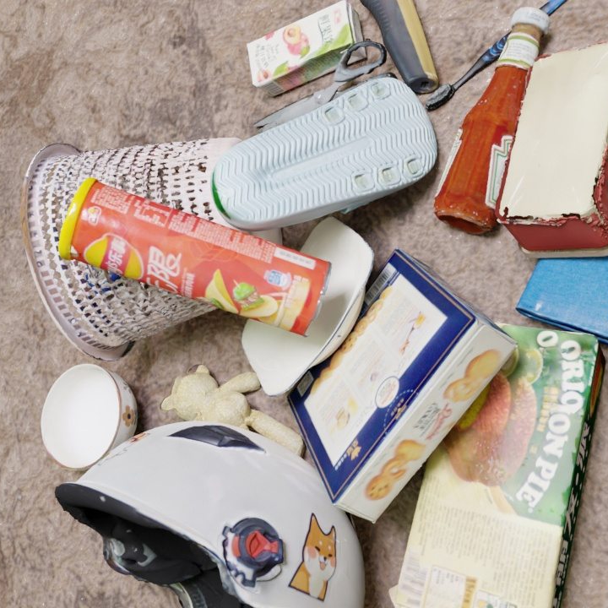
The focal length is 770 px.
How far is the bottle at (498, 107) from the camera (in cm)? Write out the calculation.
Edges: (524, 7), (466, 232)
Actual span across the line of sight ≈ 21.2 cm
Span in pixels = sqrt((524 - 466)^2 + (232 - 7)^2) = 232 px
Distance from the camera = focal length * actual span / span in pixels = 770 * 21.2 / 232 = 70.4 cm
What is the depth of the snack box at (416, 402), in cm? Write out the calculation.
Edges: (489, 318), (336, 506)
Actual span across the line of sight ≈ 20.4 cm
Span in pixels = sqrt((489 - 336)^2 + (506 - 318)^2) = 242 px
Distance from the camera = focal length * actual span / span in pixels = 770 * 20.4 / 242 = 64.9 cm
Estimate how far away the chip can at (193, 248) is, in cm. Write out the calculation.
Edges: (65, 215), (319, 299)
Actual span across the line of sight ≈ 22.4 cm
Span in pixels = sqrt((319 - 65)^2 + (299 - 215)^2) = 268 px
Distance from the camera = focal length * actual span / span in pixels = 770 * 22.4 / 268 = 64.4 cm
